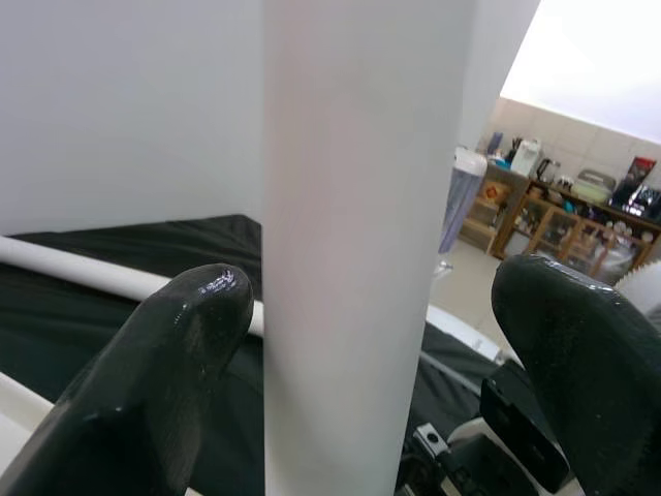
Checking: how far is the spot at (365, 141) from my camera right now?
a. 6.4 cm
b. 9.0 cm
a. 6.4 cm
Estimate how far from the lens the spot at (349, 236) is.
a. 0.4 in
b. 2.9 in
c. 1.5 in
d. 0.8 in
b. 2.9 in
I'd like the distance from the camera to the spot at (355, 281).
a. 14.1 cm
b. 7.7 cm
b. 7.7 cm
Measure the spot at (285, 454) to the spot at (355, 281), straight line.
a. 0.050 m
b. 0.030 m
a. 0.050 m
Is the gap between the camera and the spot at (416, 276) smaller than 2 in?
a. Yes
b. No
b. No
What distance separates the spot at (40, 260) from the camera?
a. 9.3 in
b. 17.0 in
b. 17.0 in
